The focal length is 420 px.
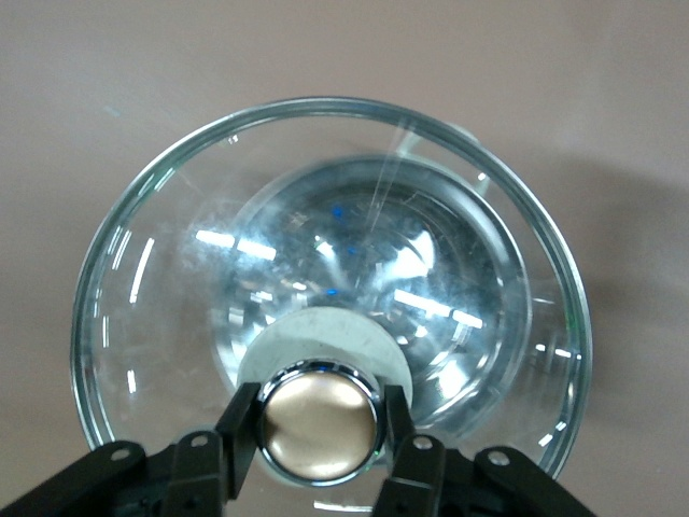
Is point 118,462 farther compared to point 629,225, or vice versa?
point 629,225

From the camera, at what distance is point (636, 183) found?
17.13 inches

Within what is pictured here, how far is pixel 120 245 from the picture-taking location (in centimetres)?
19.7

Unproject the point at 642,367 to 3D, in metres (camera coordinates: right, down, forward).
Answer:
(0.322, 0.114, 0.452)

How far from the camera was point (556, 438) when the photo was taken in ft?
0.66

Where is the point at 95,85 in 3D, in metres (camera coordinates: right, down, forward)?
(-0.262, -0.184, 0.429)

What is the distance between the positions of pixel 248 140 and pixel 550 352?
19.8cm

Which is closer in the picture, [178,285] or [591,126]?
[178,285]

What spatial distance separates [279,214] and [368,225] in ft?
0.16

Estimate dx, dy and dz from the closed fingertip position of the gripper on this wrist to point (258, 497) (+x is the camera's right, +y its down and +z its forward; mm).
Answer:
(-89, 198, 296)

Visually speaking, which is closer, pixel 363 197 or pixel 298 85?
pixel 363 197

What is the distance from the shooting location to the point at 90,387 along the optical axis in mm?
200

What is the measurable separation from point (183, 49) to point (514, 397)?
0.44m

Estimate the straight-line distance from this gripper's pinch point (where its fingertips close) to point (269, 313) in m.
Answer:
0.07

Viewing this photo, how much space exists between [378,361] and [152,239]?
5.09 inches

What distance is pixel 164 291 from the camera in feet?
0.71

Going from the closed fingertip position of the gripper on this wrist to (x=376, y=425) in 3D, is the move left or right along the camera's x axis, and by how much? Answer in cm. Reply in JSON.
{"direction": "right", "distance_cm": 2.0}

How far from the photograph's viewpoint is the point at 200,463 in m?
0.10

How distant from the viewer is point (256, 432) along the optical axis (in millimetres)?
146

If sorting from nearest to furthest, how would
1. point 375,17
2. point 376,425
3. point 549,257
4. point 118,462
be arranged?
point 118,462
point 376,425
point 549,257
point 375,17

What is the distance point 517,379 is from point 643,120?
0.37 metres

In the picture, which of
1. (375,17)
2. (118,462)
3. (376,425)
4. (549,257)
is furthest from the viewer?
(375,17)

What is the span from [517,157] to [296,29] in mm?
263

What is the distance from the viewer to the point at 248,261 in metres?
0.22

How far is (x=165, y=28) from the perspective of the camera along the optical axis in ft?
1.39

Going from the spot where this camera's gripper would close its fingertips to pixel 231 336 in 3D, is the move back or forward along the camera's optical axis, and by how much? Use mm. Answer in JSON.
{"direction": "forward", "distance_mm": 60}

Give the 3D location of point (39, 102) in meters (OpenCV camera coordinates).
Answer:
(-0.321, -0.167, 0.430)
